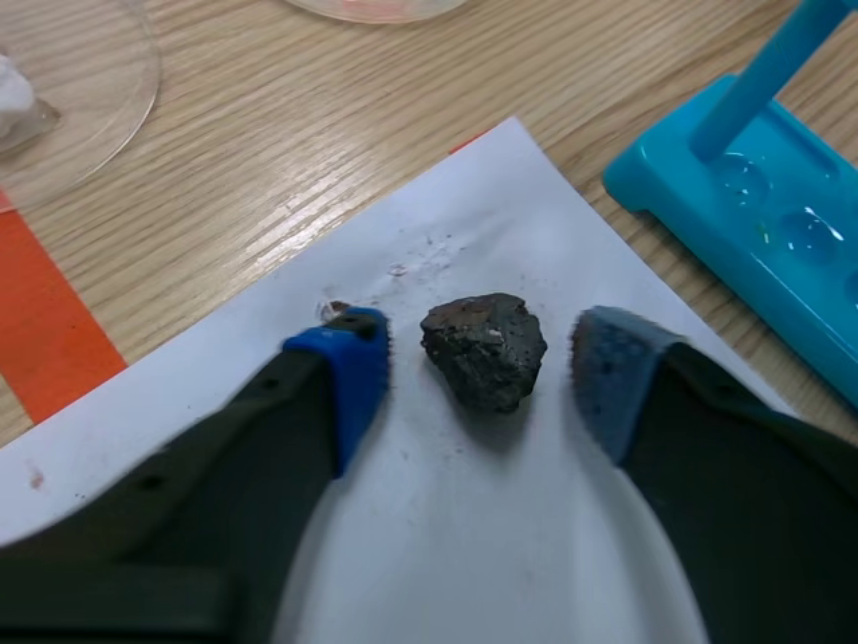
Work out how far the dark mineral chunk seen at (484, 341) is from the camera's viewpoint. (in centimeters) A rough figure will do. Approximately 11 cm
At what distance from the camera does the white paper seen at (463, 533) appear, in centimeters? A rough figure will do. Approximately 11 cm
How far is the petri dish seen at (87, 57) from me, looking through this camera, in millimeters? Approximately 142 mm
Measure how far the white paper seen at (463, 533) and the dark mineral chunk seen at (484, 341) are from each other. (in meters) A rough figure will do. Approximately 0.04 m
